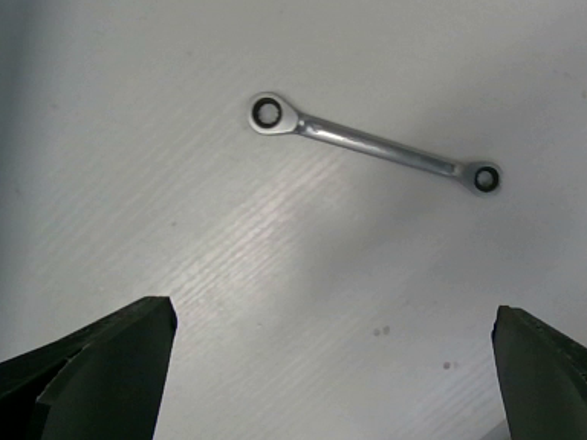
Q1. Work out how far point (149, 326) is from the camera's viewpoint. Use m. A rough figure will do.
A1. 0.13 metres from the camera.

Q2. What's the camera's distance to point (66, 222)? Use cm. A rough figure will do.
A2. Roughly 34 centimetres from the viewpoint.

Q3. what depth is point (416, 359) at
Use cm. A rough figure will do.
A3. Roughly 32 centimetres from the viewpoint.

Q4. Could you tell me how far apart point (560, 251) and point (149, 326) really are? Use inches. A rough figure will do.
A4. About 10 inches, straight-line.

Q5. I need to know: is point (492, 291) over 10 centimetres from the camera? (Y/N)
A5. Y

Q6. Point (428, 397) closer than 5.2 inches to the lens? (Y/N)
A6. N

